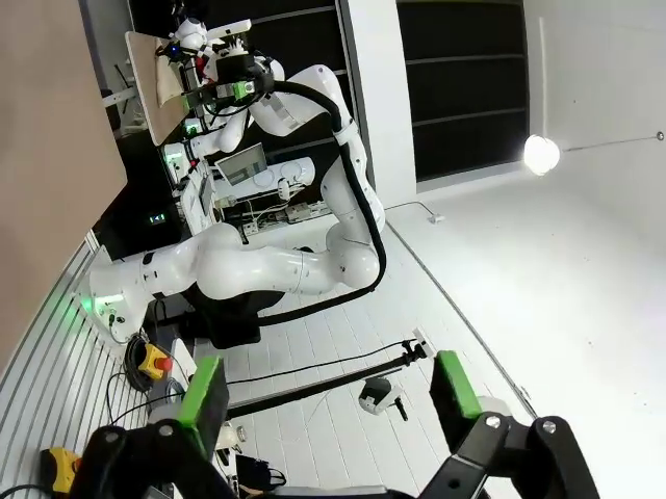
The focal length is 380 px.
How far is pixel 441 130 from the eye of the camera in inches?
197.06

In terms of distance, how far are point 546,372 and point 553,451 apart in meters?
3.039

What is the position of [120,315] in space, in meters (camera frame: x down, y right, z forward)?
(0.147, -0.519, 0.814)

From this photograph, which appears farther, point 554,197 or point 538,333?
point 554,197

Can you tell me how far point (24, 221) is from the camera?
0.417 m

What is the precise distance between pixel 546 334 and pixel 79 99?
3.382 m

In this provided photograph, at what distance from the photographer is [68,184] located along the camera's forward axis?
1.861 ft

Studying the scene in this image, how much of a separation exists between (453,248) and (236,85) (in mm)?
3852

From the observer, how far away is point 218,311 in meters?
2.478

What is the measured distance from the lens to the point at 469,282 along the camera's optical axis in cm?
354.7

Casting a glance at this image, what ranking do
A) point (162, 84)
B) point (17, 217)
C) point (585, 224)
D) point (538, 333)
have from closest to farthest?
point (17, 217) → point (162, 84) → point (538, 333) → point (585, 224)

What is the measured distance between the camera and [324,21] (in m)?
4.040

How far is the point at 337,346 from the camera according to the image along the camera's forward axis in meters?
3.180

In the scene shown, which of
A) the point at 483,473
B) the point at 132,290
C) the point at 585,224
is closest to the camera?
the point at 483,473

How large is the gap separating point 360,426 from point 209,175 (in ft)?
6.678

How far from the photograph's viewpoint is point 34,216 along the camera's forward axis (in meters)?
0.448

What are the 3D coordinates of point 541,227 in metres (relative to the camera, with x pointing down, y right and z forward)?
(-0.347, 2.549, 4.088)

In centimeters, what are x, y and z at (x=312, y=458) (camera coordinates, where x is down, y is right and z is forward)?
(133.2, -12.7, 221.7)

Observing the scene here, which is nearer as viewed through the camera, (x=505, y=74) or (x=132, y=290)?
(x=132, y=290)

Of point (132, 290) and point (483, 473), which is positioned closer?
point (483, 473)

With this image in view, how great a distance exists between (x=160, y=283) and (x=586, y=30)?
5438 mm

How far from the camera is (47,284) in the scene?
1.478 ft

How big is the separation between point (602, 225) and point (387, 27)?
363.2cm
